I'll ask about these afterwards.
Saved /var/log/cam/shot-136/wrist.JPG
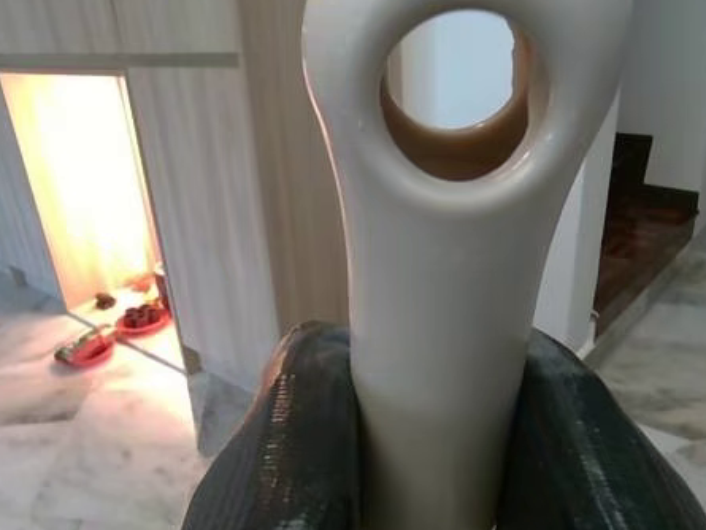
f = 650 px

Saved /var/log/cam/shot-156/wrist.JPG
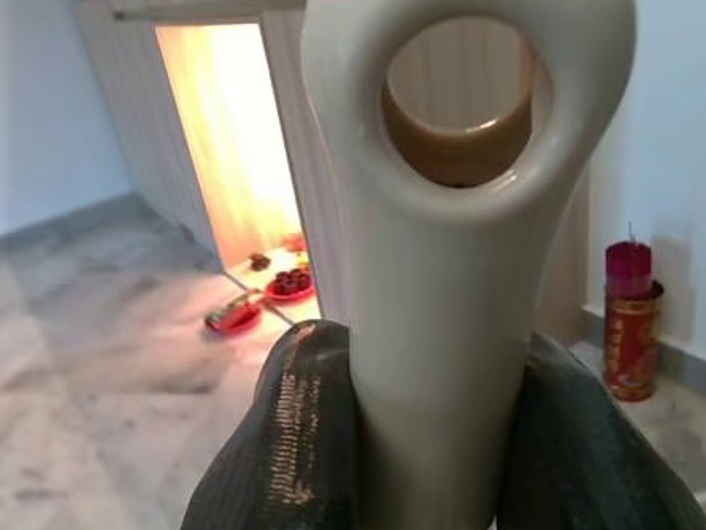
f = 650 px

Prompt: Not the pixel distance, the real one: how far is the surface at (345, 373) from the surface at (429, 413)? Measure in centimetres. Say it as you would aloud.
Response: one centimetre

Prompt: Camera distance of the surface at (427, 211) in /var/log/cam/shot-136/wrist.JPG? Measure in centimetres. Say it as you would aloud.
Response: six centimetres

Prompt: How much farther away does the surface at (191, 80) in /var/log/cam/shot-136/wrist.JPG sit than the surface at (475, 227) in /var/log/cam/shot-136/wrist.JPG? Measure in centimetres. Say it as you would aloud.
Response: one hundred eleven centimetres

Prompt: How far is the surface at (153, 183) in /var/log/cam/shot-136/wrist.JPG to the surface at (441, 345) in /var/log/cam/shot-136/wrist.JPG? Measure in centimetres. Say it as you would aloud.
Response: one hundred thirty-eight centimetres

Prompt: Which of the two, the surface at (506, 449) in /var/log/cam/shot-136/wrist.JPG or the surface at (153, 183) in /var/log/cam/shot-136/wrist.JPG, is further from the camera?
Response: the surface at (153, 183) in /var/log/cam/shot-136/wrist.JPG

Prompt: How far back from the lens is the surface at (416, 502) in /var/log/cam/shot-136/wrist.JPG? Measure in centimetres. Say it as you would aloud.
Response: eight centimetres

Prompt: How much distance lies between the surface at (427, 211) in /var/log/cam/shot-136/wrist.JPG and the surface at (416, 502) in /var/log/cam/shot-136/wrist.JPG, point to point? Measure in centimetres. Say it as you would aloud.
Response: four centimetres

